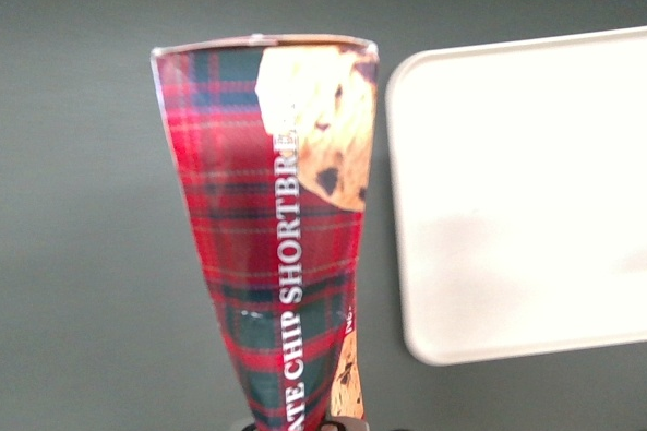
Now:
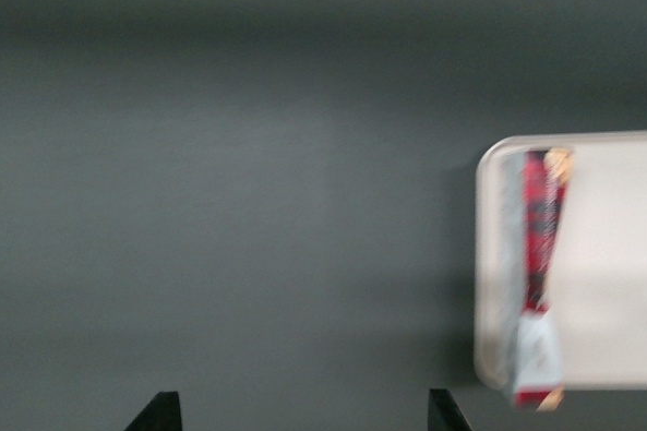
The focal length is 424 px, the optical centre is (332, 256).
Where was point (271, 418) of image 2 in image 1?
[170, 428]
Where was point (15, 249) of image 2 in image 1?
out of view
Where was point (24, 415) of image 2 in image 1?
out of view
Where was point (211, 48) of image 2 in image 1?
out of view
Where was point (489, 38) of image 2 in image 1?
out of view
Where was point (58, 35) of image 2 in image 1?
out of view
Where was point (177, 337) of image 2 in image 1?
[33, 347]
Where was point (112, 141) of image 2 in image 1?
out of view
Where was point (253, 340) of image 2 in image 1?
[132, 340]
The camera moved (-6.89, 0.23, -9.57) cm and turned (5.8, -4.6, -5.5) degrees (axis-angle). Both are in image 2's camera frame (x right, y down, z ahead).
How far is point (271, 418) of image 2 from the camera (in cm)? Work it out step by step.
Same point in image 1: (170, 428)
Lens distortion: small
Corrected for the turn = (170, 428) rotated by (-5.8, 4.6, 5.5) degrees = (184, 459)
Disparity in x = 184 - 271 = -87 px
Pixels from centre = 184 - 332 = -148 px
Depth = (focal length * move right - pixels from centre * move ahead) / disparity = (424 * (-6.89) - (-148) * (-9.57)) / (-87) = (-2921.36 - 1416.36) / (-87) = -4337.72 / (-87) = 49.9 cm
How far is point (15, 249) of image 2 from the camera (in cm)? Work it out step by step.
Same point in image 1: out of view, so can't triangulate
Depth ~ 48.8 cm
